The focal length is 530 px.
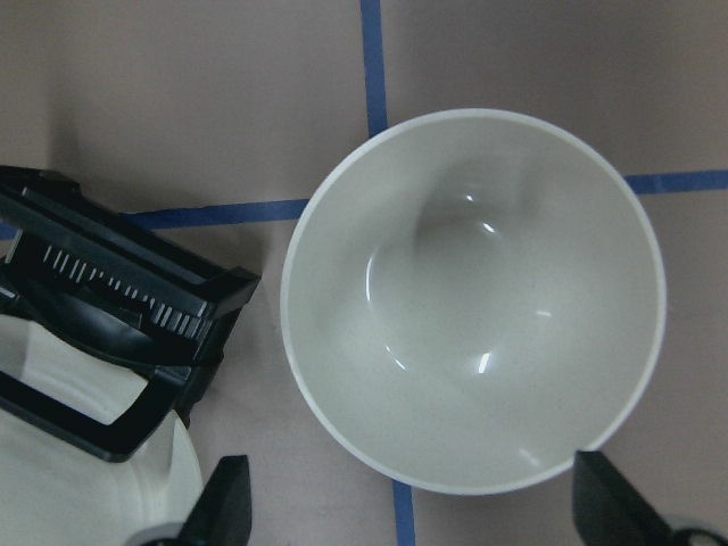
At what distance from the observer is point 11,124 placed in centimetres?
26.9

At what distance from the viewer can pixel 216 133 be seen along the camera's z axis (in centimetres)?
27.0

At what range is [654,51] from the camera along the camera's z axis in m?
0.266

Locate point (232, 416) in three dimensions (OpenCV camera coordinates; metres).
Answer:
(-0.073, 0.077, 0.288)

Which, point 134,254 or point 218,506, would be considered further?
point 134,254

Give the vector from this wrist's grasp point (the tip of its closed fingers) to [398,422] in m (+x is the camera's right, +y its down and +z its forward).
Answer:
(0.002, 0.010, 0.081)

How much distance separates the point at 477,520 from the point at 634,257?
0.172 metres

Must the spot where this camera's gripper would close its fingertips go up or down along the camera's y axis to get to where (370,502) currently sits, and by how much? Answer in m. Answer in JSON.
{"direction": "down", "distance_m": 0.069}

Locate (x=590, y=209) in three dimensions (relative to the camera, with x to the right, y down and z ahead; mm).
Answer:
(96, -28, 226)

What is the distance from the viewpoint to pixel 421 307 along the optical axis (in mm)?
279

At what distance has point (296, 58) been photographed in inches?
10.48

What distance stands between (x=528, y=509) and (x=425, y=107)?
22.6cm

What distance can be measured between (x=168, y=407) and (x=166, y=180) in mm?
115

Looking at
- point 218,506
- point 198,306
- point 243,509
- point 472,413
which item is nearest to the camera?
point 218,506

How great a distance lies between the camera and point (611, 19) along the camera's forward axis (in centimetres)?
26.4

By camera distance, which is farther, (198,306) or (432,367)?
(432,367)

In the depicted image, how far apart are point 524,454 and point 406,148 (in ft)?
0.458

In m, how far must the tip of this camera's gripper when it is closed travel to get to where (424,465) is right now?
0.070

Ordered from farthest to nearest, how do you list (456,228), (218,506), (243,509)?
(456,228), (243,509), (218,506)

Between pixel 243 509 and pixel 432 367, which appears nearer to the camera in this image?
pixel 243 509

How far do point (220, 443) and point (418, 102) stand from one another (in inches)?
8.27

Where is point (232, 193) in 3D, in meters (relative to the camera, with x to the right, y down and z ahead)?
(-0.070, -0.042, 0.274)

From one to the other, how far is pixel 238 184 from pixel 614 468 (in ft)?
0.700

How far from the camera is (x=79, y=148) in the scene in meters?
0.271

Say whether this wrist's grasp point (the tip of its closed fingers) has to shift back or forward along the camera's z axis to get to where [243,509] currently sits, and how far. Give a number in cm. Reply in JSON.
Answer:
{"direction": "back", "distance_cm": 2.0}

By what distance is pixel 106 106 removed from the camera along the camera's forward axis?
0.881ft

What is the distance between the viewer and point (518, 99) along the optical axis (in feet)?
0.881
